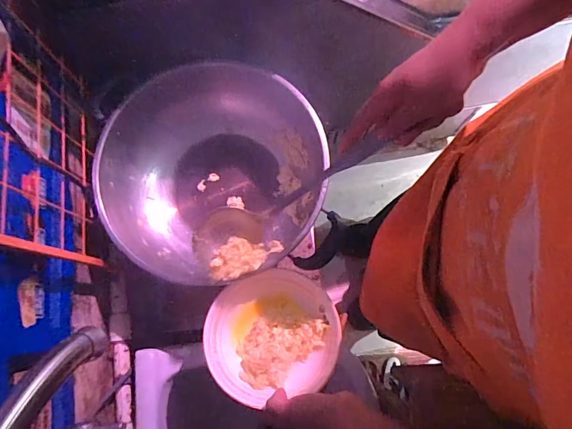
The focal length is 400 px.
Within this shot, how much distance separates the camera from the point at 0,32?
313 millimetres

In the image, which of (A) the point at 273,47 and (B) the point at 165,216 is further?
(B) the point at 165,216

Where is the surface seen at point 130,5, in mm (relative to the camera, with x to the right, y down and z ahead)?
(-196, -263, 502)

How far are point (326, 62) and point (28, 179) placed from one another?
1.487ft

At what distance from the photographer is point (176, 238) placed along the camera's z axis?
65.7 centimetres

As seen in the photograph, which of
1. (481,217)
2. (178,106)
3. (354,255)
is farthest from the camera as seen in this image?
(354,255)

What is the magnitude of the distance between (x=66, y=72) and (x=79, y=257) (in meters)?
0.25

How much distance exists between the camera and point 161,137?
65.5 centimetres

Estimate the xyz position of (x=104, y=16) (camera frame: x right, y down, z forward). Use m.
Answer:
(-0.234, -0.255, 0.515)

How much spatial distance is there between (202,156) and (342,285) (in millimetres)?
670

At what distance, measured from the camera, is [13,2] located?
0.47 m

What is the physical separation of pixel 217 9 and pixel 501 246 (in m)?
0.45

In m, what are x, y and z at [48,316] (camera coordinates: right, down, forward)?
(-0.288, 0.124, 0.485)

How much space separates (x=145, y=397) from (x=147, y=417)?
29 millimetres

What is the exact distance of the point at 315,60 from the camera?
626 mm

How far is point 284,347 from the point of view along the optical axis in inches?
20.82

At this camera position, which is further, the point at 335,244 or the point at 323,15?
the point at 335,244

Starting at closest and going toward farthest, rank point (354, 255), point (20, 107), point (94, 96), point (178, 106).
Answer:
point (20, 107) → point (94, 96) → point (178, 106) → point (354, 255)

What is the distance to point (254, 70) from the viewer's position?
61.6 centimetres

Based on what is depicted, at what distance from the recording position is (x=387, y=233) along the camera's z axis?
662 millimetres

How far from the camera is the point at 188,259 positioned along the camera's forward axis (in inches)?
25.35

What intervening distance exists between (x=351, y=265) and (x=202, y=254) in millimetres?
758
